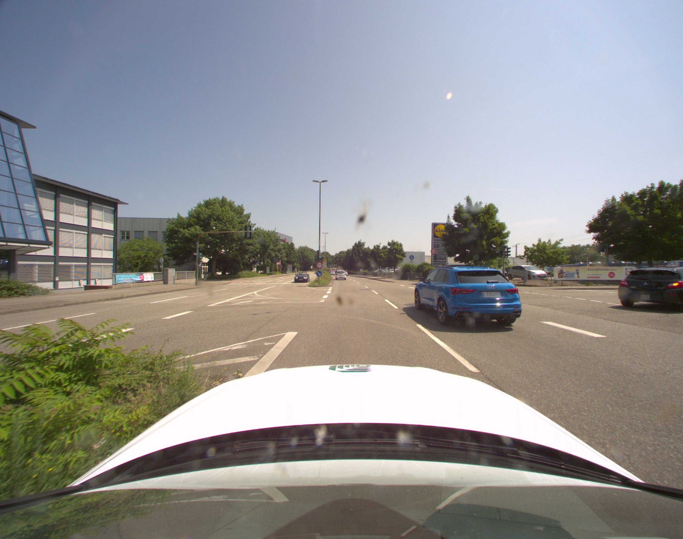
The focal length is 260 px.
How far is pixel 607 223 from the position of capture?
23179 mm

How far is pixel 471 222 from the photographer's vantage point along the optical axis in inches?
992

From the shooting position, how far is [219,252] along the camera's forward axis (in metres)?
50.2

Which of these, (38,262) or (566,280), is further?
(38,262)

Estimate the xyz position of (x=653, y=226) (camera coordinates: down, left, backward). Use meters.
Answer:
(-3.38, -25.45, -21.14)

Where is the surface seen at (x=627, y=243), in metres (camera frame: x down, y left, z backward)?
(-2.14, -24.88, -22.58)

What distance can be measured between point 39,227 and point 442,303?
28859 mm

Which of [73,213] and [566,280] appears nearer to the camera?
[566,280]

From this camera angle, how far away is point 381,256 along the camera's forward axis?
2188 inches

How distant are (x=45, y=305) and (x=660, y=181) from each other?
4147 cm

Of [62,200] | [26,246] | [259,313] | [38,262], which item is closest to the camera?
[259,313]

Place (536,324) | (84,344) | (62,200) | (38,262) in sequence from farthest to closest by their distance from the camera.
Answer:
(62,200), (38,262), (536,324), (84,344)

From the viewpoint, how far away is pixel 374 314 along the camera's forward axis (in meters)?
8.44

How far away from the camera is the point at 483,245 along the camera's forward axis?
1002 inches

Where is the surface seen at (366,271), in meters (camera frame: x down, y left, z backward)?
(1.02, -5.85, -75.73)

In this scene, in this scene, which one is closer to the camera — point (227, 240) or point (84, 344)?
point (84, 344)

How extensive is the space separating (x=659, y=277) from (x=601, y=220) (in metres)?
19.4

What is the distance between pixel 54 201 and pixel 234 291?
24.0m

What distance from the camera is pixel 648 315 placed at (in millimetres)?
7637

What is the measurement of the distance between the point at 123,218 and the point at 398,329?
7106 cm

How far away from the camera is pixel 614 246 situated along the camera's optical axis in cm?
2331

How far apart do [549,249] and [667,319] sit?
40862 mm

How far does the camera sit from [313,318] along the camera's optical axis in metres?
7.94
